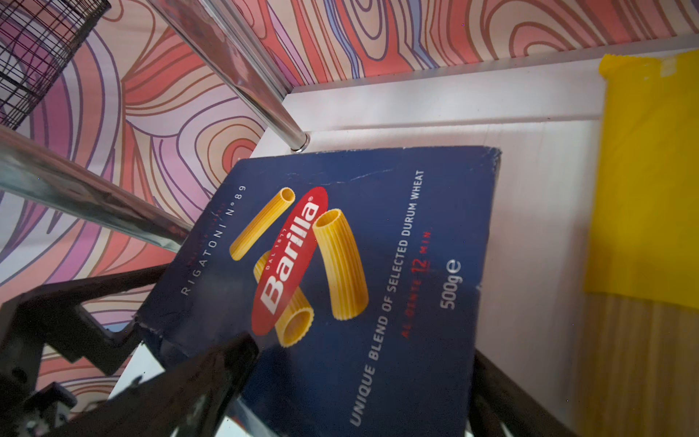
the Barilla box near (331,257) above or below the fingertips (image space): Above.
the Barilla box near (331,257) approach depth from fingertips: 1.6 in.
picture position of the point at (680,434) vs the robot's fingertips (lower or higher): Lower.
